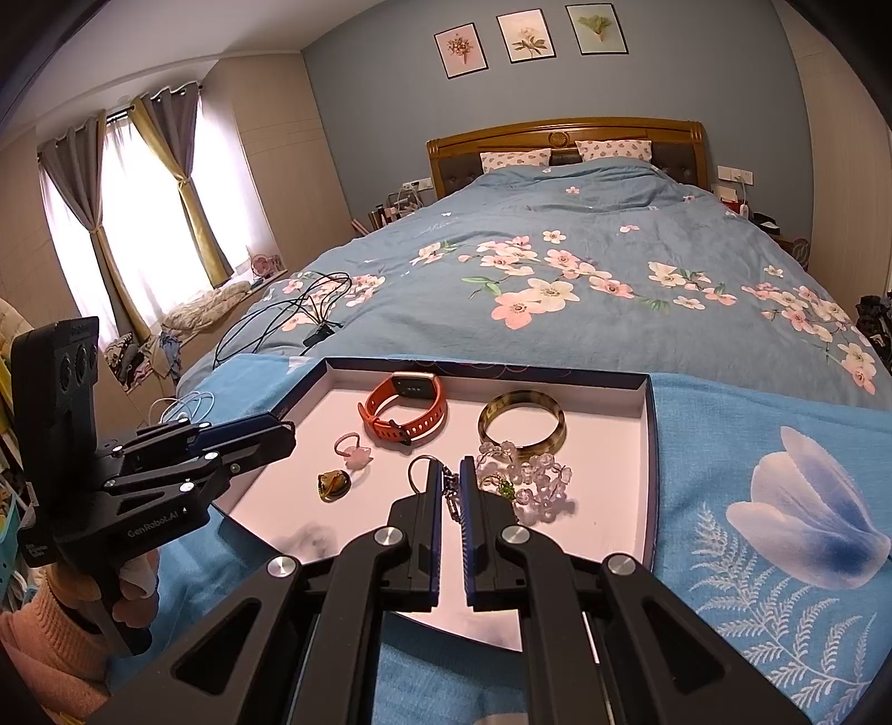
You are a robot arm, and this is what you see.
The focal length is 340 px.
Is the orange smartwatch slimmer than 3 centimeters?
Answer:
no
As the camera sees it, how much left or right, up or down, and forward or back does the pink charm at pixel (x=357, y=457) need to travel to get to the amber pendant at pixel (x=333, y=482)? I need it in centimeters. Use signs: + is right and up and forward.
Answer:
(-1.4, -1.5, -1.9)
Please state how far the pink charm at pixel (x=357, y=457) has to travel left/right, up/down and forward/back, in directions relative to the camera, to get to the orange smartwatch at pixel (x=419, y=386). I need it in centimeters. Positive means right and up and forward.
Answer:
(+4.4, +5.3, +3.4)
